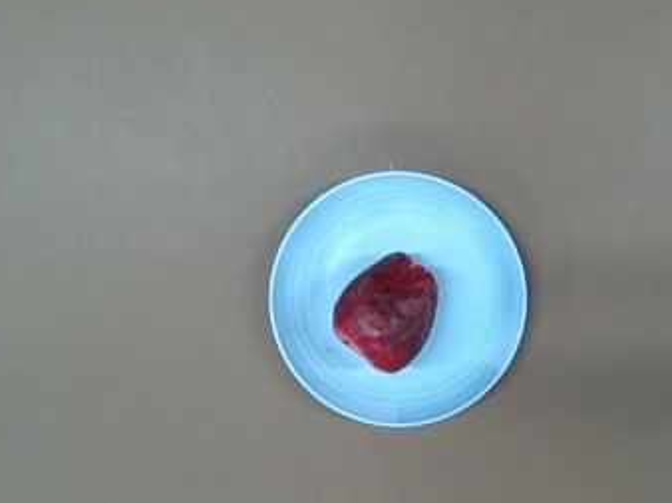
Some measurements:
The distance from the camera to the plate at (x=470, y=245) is 24in.
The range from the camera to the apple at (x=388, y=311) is 21in.
